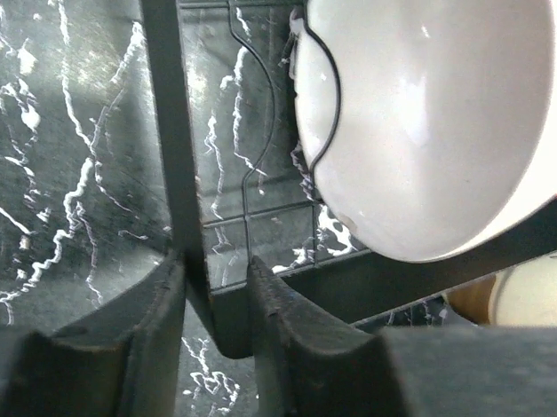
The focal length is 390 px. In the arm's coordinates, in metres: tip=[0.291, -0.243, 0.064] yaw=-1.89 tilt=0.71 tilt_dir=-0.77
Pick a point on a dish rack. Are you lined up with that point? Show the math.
Dish rack: at (361, 284)
Going straight down, the gripper lands at: (183, 229)
Offset right in the image ≈ 0.089 m
Offset up in the image ≈ -0.031 m
Image right, in the arm's axes = (cos(yaw), sin(yaw)) = (cos(-1.89), sin(-1.89)) = (-0.314, -0.949)
Image up, in the arm's axes = (-sin(yaw), cos(yaw)) = (0.949, -0.314)
Move = offset right · image right + offset up · image up = 0.089 · (-0.314, -0.949) + (-0.031) · (0.949, -0.314) = (-0.057, -0.075) m
New position = tip + move = (0.291, -0.243) + (-0.057, -0.075) = (0.234, -0.318) m
Distance to move = √((-0.057)² + (-0.075)²) = 0.094 m
Lined up (within 0.02 m)? 0.094 ≥ 0.02, so no
